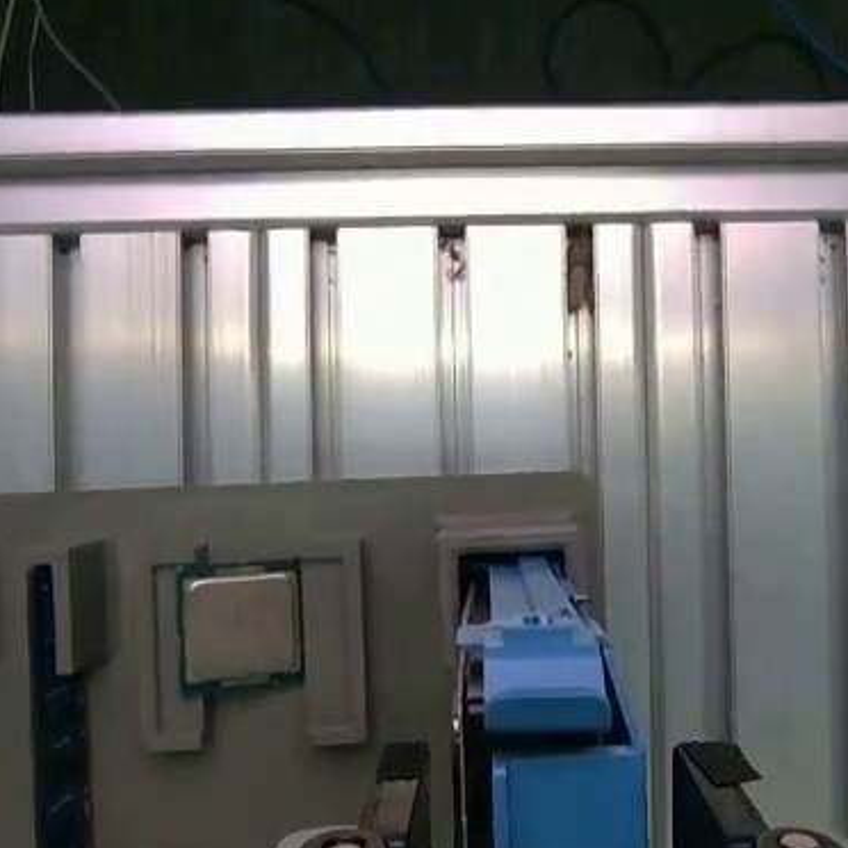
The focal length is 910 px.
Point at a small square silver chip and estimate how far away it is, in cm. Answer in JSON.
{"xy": [238, 614], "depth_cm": 26.0}
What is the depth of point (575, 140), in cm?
28.2
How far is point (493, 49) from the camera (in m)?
1.130
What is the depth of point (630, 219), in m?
0.285
